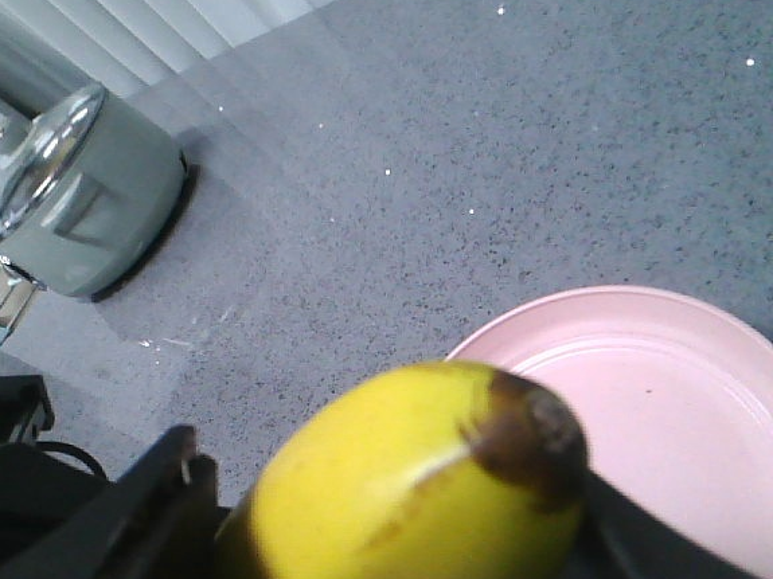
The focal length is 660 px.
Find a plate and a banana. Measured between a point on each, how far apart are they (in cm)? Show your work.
Plate: pixel (663, 375), depth ~ 29.5 cm
Banana: pixel (421, 503), depth ~ 7.1 cm
Offset across the image ~ 13.6 cm
Depth offset = 29.5 - 7.1 = 22.4 cm
Distance = sqrt(offset across the image**2 + depth offset**2) = sqrt(13.6**2 + 22.4**2) = 26.2 cm
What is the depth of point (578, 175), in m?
0.403
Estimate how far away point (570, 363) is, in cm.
33.1
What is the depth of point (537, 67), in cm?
48.8
